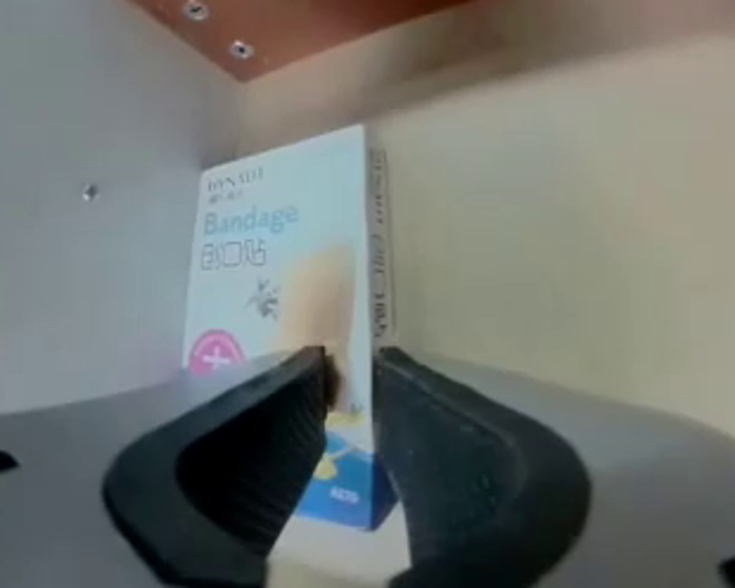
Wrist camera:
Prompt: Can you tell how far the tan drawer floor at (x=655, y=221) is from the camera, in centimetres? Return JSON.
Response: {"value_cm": 9}

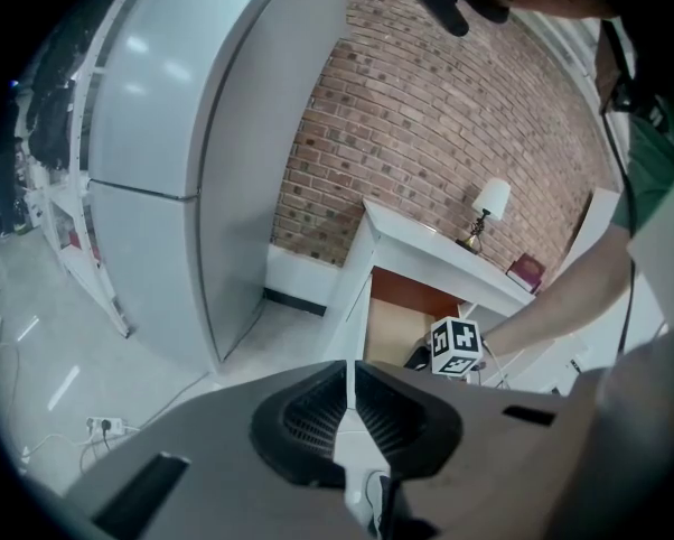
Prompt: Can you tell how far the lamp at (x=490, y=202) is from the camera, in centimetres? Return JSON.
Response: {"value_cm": 56}

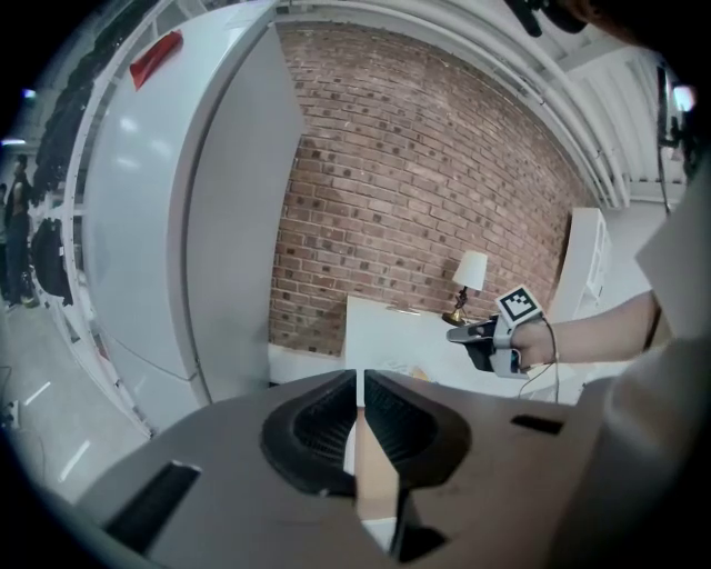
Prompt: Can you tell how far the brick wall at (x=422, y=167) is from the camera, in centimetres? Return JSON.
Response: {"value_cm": 70}

